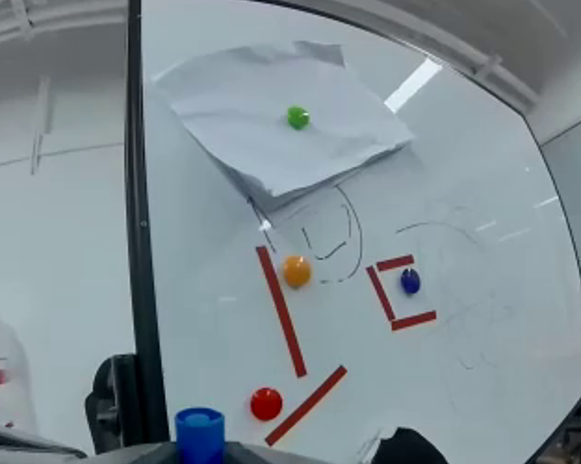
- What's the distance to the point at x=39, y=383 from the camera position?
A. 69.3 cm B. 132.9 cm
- A
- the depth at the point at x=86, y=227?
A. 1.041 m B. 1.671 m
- A
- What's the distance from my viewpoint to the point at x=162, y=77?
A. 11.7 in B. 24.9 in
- A
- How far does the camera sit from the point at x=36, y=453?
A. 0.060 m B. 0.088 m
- A
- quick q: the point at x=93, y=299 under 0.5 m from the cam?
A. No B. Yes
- A
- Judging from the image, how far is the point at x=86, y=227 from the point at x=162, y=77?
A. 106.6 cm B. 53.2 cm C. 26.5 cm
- A
